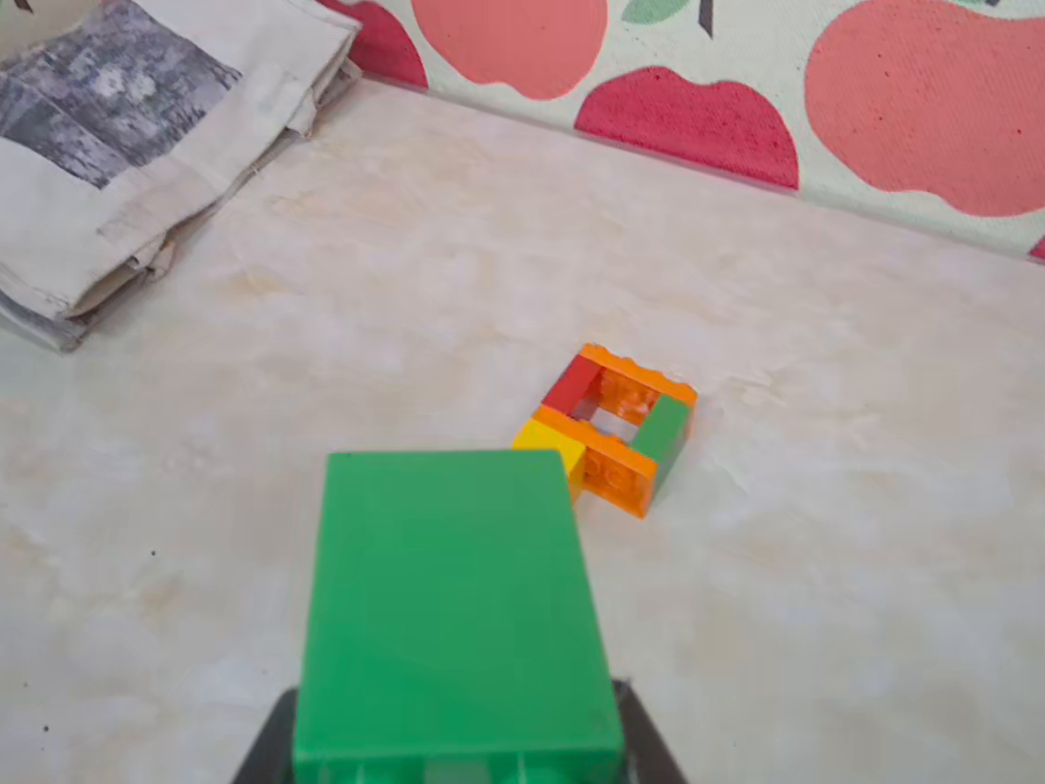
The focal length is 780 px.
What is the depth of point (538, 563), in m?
0.089
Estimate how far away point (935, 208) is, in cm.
54.6
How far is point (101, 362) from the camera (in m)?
0.471
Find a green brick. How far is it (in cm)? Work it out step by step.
Location: (458, 742)
Edge pixels: (299, 705), (613, 698)
Span in pixels = sqrt((613 - 299)^2 + (705 - 698)^2) = 314 px
Physical span: about 3.1 cm
Depth = focal length * physical span / span in pixels = 780 * 3.1 / 314 = 7.7 cm
